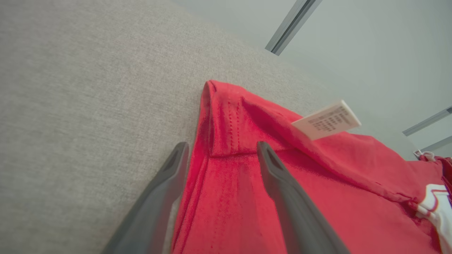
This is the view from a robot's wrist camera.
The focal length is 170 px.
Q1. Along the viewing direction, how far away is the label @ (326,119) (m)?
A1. I'd estimate 0.104 meters.

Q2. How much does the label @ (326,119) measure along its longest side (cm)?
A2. Around 3.4 centimeters, longest side.

